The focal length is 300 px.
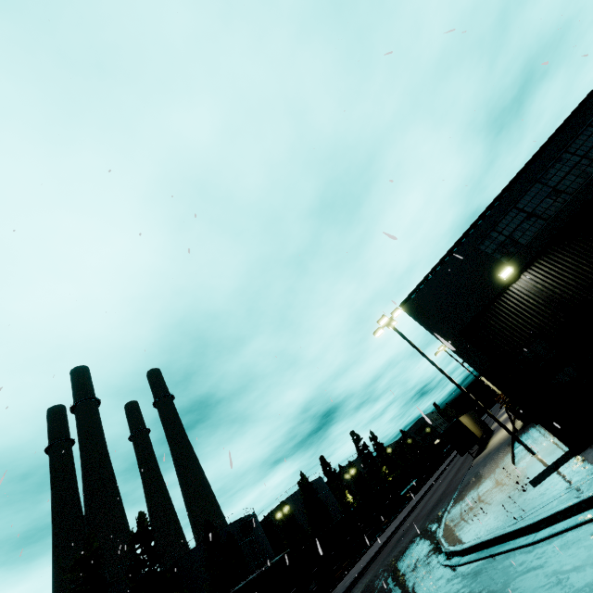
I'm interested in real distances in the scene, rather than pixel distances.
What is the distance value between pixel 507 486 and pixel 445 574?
472 centimetres

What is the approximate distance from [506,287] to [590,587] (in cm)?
947

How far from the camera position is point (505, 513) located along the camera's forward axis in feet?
34.2

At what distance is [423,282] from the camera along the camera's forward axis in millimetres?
13938

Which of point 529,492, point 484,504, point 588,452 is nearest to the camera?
point 588,452

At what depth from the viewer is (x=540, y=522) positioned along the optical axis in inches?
314

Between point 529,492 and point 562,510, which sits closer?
point 562,510

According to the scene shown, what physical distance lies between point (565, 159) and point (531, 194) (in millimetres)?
1681

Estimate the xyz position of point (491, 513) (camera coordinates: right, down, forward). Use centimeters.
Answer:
(765, 852, 1163)

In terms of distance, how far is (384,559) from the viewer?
23.4 meters

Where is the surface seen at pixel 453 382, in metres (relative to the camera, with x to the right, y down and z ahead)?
(8.97, 4.90, 16.94)

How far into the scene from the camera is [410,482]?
57.7m

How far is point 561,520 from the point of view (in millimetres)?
7559

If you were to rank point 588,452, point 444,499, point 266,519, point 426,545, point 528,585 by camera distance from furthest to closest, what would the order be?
point 266,519, point 444,499, point 426,545, point 588,452, point 528,585

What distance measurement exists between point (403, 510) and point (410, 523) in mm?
20711

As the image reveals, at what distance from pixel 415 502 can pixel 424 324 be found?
3915 centimetres

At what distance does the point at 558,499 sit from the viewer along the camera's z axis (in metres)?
8.17

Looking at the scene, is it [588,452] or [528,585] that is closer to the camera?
[528,585]

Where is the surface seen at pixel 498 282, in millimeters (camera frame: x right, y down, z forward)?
(8374, -597, 12320)

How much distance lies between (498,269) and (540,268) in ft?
4.42

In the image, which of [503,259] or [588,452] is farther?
[503,259]

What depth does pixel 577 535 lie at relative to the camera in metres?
6.75

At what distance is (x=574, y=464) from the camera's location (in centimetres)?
941
